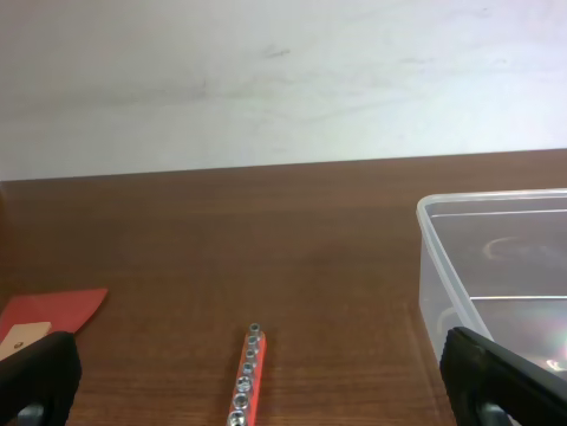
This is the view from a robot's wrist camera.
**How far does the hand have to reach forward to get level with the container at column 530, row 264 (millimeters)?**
196

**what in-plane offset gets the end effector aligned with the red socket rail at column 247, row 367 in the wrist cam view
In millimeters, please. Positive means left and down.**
[11, 146]

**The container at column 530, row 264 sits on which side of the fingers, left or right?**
right

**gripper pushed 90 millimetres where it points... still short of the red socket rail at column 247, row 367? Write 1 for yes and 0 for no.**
1

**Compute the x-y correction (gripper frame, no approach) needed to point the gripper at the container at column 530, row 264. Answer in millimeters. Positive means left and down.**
[-223, 104]

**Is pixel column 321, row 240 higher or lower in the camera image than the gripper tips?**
higher

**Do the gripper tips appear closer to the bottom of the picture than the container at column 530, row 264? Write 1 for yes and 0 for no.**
1

